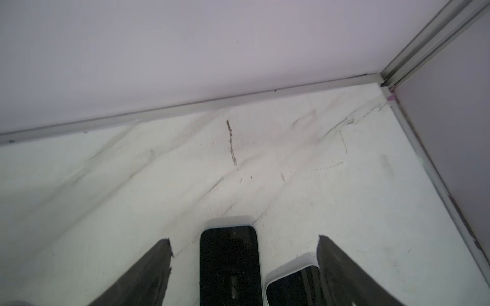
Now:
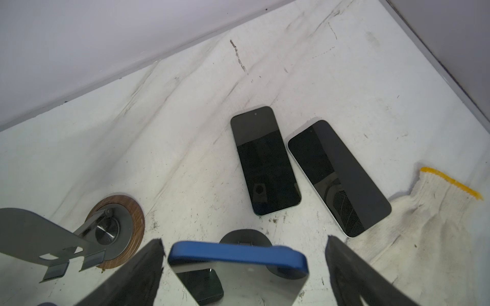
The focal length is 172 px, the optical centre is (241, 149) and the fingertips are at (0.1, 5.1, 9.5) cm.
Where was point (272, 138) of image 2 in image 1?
[248, 271]
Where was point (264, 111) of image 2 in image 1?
[245, 232]
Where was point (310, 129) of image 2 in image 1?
[298, 275]
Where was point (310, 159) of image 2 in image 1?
out of view
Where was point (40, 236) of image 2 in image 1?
out of view
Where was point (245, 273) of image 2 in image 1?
out of view
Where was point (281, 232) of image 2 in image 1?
out of view
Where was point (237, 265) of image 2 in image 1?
out of view
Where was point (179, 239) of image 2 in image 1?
out of view
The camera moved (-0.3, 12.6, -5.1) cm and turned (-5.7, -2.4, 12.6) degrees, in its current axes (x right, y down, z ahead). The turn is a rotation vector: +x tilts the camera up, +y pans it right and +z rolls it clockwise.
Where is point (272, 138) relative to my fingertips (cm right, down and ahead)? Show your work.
Same point in image 1: (248, 271)
Lens distortion: small
Without the rotation = (248, 271) rotated by (5.7, 2.4, -12.6) degrees = (278, 243)
Shift in y = 243 − 138 = 105 px
Pixels from centre = 243 − 149 = 94 px
Depth = (focal length × move down − pixels from centre × move ahead) ÷ shift = (172 × 12.6 − 94 × (-5.1)) ÷ 105 = (2167.2 − (-479.4)) ÷ 105 = 2646.6 ÷ 105 = 25.2 cm
Right of the camera = (x − centre x) × depth ÷ focal length = (272 − 241) × 25.2 ÷ 172 = 4.5 cm
Down from the camera = (y − centre y) × depth ÷ focal length = (138 − 149) × 25.2 ÷ 172 = -1.6 cm
Offset = (right, down, depth) − fingertips = (4.5, -1.6, 25.2) − (0.1, 5.1, 9.5) = (4.4, -6.7, 15.7) cm
Is that point where the fingertips would close? no
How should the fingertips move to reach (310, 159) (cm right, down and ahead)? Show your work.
Same point in image 1: out of view, so can't triangulate
Estimated depth ≈ 25.1 cm
Right of the camera ≈ 10.1 cm
Down from the camera ≈ 1.3 cm
Offset = (right, down, depth) − fingertips = (10.1, 1.3, 25.1) − (0.1, 5.1, 9.5) = (10.0, -3.8, 15.6) cm
Is that point where the fingertips would close? no
